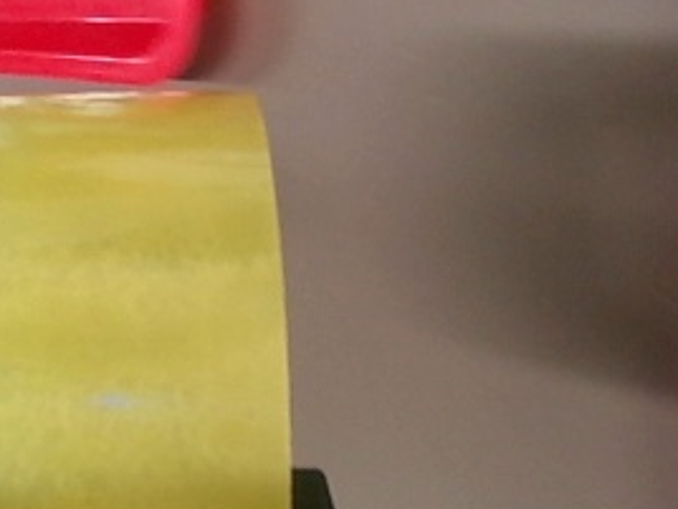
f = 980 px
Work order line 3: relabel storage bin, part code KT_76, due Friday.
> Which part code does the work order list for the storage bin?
Part code KT_76
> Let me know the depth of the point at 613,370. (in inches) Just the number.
14.3
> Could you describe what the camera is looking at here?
A large, curved yellow surface fills the left side of the view, with part of a glossy red or pinkish-red object behind it at the top left. Both are seen against a plain greyish-brown surface with a soft dark shadow on the right. A small black piece also pokes in at the bottom edge.
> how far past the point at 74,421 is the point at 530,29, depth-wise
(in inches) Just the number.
8.1
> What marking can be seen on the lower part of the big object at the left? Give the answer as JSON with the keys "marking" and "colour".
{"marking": "small blurry spot", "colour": "pale grey"}
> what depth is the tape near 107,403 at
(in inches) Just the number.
5.2
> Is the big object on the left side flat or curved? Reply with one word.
Curved
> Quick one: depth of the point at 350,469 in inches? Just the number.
18.3
